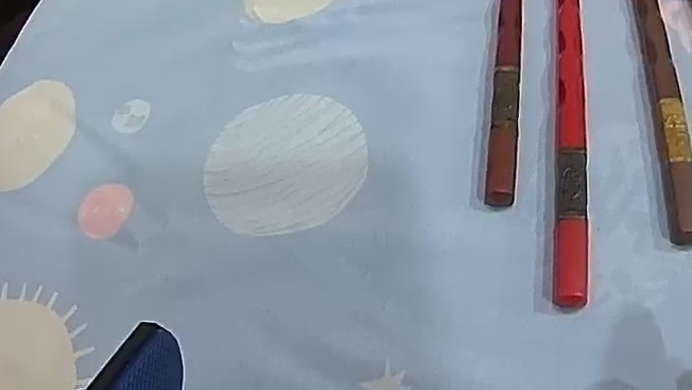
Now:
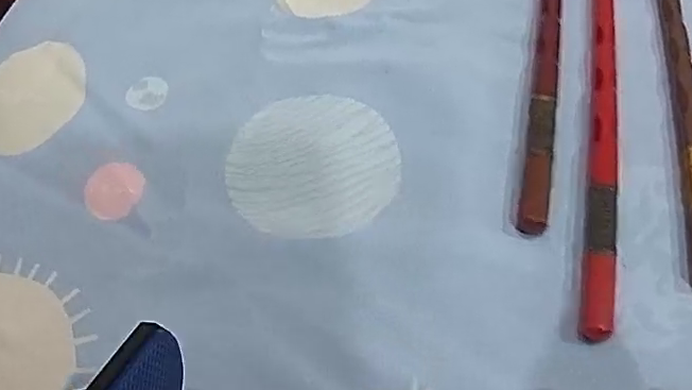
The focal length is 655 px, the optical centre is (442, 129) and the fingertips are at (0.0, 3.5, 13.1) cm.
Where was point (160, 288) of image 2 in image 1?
[151, 297]
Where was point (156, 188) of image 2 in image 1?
[142, 204]
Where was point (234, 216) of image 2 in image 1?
[213, 222]
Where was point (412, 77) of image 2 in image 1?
[377, 67]
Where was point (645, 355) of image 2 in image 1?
[626, 320]
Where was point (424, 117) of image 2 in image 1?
[390, 105]
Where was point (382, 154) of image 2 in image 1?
[350, 145]
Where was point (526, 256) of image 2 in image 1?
[496, 230]
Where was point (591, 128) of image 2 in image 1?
[557, 93]
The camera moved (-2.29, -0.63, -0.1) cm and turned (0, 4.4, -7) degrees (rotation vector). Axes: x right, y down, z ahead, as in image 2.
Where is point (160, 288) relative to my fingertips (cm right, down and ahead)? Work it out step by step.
Same point in image 1: (151, 297)
Lens distortion: too large to triangulate
Depth by eye ≈ 15.2 cm
Right of the camera ≈ -7.2 cm
Down from the camera ≈ 4.0 cm
Offset = (right, down, depth) − fingertips = (-7.2, 4.0, 15.2) − (0.0, 3.5, 13.1) = (-7.2, 0.5, 2.1) cm
Would the fingertips close on that exact spot? no
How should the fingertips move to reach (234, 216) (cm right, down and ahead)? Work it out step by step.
Same point in image 1: (213, 222)
Lens distortion: small
Without the rotation = (213, 222) rotated by (0, -4.4, 7) degrees = (145, 192)
Shift in x = 145 − 234 = -89 px
Pixels from centre = 145 − 442 = -297 px
Depth = (focal length × move right − pixels from centre × move ahead) / shift = (655 × (-2.29) − (-297) × (-0.1)) / (-89) = (-1499.95 − 29.7) / (-89) = -1529.65 / (-89) = 17.2 cm
Right of the camera ≈ -5.7 cm
Down from the camera ≈ 2.4 cm
Offset = (right, down, depth) − fingertips = (-5.7, 2.4, 17.2) − (0.0, 3.5, 13.1) = (-5.7, -1.1, 4.1) cm
Would the fingertips close on that exact spot? no
